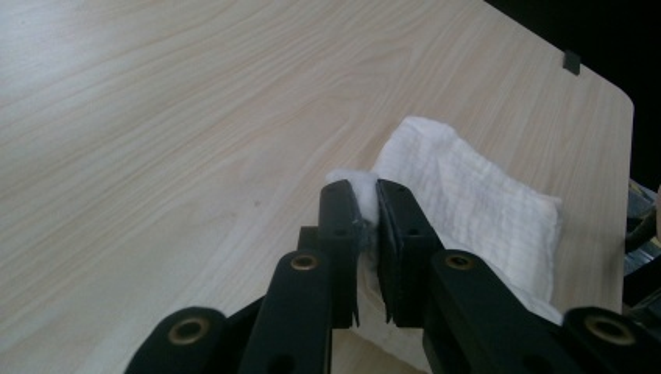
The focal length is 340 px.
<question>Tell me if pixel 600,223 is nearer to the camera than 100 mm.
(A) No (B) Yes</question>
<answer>(A)</answer>
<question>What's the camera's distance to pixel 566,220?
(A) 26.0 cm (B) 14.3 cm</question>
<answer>(A)</answer>
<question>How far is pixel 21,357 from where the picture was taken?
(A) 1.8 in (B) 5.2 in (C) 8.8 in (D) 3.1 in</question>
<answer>(B)</answer>
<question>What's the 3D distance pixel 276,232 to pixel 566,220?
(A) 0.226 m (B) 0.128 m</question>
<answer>(A)</answer>
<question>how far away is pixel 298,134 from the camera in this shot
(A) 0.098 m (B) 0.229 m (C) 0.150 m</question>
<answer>(B)</answer>
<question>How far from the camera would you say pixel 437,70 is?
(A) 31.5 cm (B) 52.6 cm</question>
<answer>(A)</answer>
